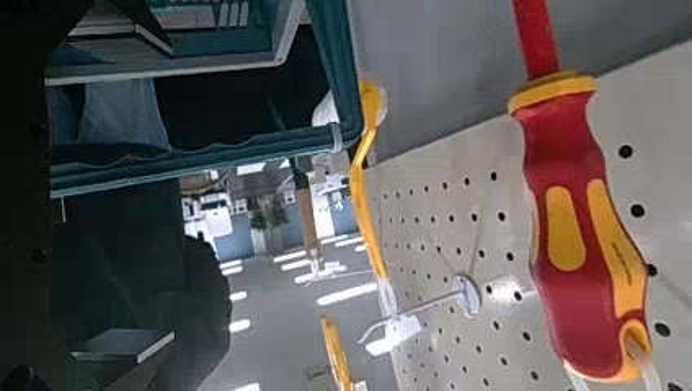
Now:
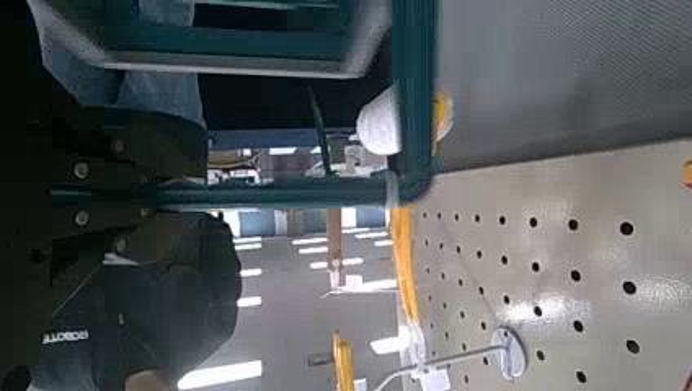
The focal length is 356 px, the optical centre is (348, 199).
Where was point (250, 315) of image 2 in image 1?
[243, 337]
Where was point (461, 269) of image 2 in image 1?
[421, 236]
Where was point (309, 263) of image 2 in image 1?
[293, 278]
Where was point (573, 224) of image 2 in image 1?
[493, 175]
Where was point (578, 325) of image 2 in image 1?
[510, 255]
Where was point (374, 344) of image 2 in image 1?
[369, 346]
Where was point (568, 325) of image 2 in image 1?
[503, 257]
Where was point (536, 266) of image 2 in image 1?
[474, 217]
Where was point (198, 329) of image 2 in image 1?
[191, 351]
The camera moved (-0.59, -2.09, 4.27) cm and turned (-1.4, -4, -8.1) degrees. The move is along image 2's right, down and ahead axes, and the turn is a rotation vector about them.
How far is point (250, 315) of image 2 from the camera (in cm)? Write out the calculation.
Match in image 1: (243, 337)
Lens distortion: small
Corrected for the turn = (243, 337) rotated by (1.4, 4, 8.1) degrees = (253, 311)
Disparity in y = 311 - 315 = -4 px, too small to triangulate
Depth: about 387.4 cm
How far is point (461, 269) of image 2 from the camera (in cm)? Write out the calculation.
Match in image 1: (421, 236)
Lens distortion: small
Corrected for the turn = (421, 236) rotated by (1.4, 4, 8.1) degrees = (442, 240)
Disparity in y = 240 - 269 = -29 px
Pixels from centre = 240 - 199 = 41 px
Depth = (focal length * move down - pixels from centre * move ahead) / disparity = (356 * (-2.09) - 41 * 4.27) / (-29) = (-744.04 - 175.07) / (-29) = -919.11 / (-29) = 31.7 cm
